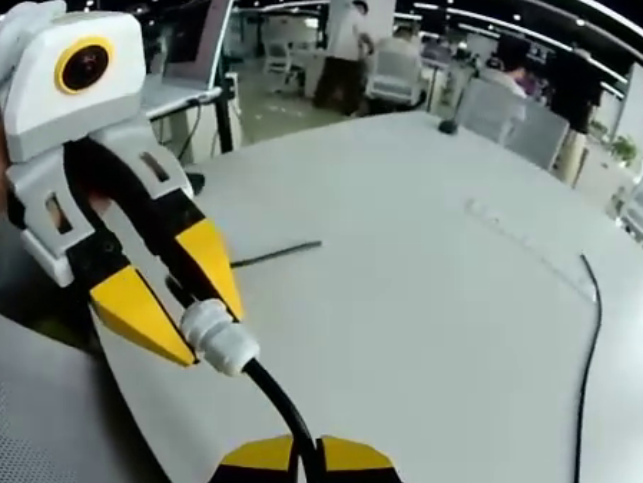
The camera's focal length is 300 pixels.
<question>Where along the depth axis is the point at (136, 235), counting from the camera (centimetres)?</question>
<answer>39.3 centimetres</answer>
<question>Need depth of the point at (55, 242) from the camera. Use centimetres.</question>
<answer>9.2 centimetres</answer>
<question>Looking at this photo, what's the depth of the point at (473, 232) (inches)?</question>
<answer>17.8 inches</answer>
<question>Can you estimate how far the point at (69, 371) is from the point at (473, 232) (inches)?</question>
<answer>22.7 inches</answer>
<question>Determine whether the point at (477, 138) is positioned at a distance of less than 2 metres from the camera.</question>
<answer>yes</answer>
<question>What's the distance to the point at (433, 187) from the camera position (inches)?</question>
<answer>22.0 inches</answer>
